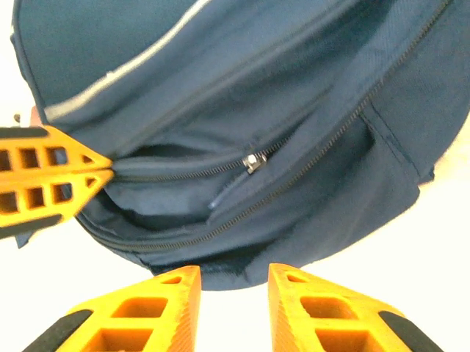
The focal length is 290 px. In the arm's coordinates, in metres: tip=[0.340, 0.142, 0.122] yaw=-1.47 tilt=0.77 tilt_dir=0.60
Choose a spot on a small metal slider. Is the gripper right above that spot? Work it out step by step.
Small metal slider: at (253, 161)
Spot straight below the gripper: (291, 259)
Error right in the picture ~ -0.012 m
Error up in the picture ~ 0.050 m
Picture right, in the arm's axes = (cos(yaw), sin(yaw)) = (cos(-1.47), sin(-1.47)) = (0.101, -0.995)
Picture up, in the arm's axes = (-sin(yaw), cos(yaw)) = (0.995, 0.101)
Move = error right * picture right + error up * picture up = -0.012 * (0.101, -0.995) + 0.050 * (0.995, 0.101) = (0.049, 0.017) m
Target = tip + move = (0.340, 0.142) + (0.049, 0.017) = (0.389, 0.159) m
Distance to move = sqrt(0.049**2 + 0.017**2) = 0.052 m
Lined up (within 0.02 m)? 0.052 >= 0.02, so no
